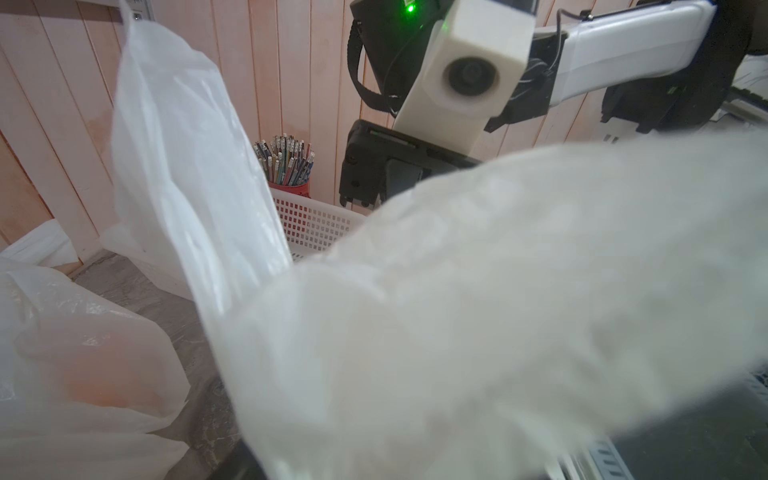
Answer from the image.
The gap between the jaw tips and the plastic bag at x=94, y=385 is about 0.29 meters.
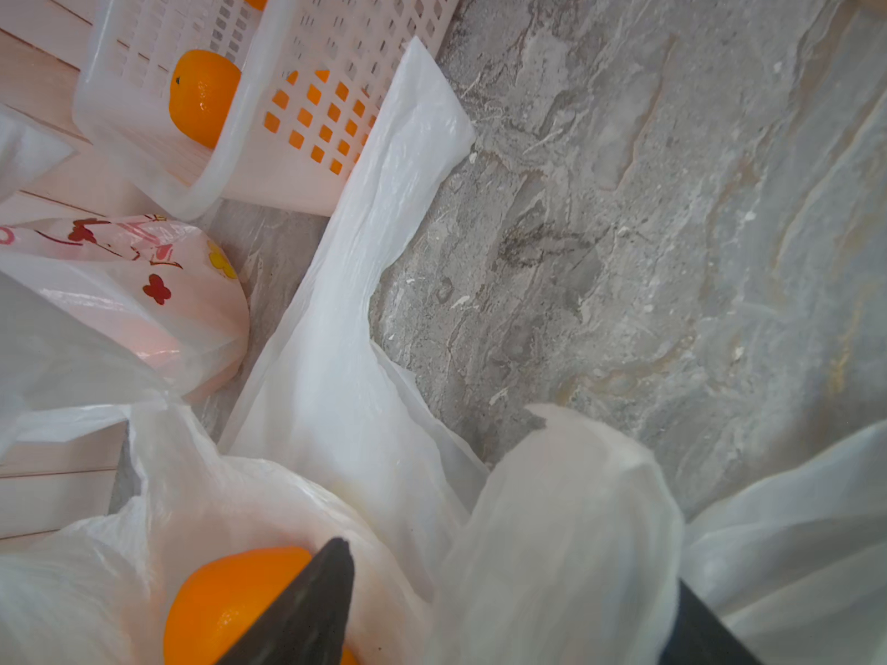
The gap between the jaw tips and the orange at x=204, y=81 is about 0.41 meters.
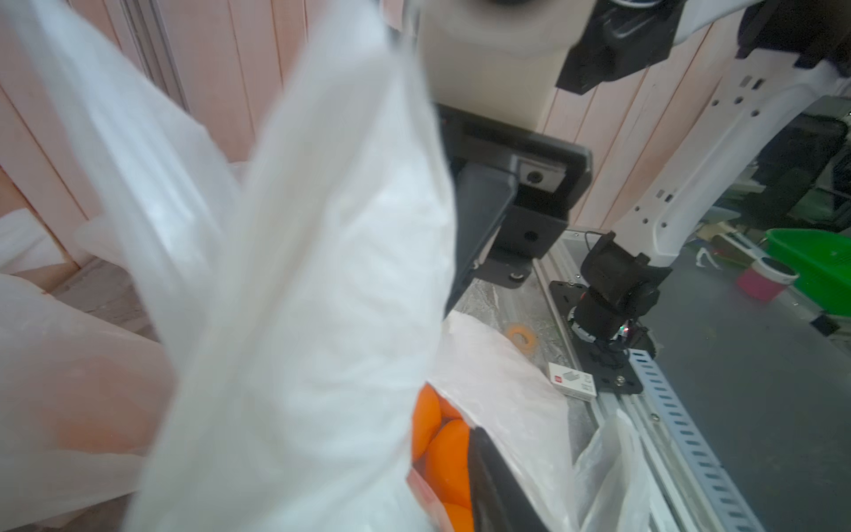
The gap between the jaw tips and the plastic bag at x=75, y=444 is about 0.25 meters.
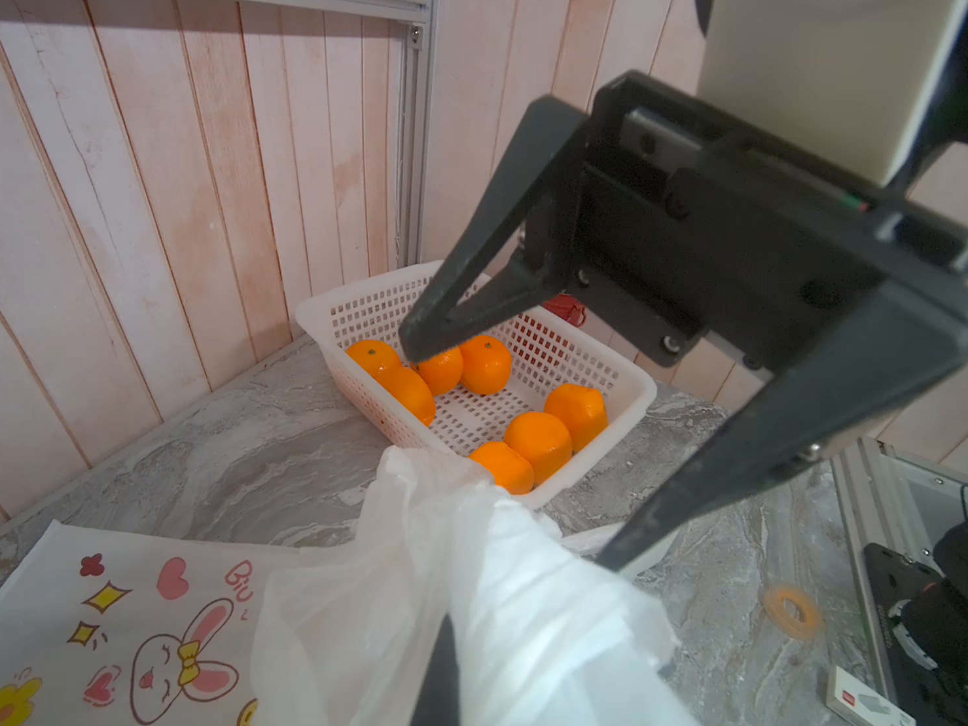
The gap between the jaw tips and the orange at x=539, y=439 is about 0.36 meters.
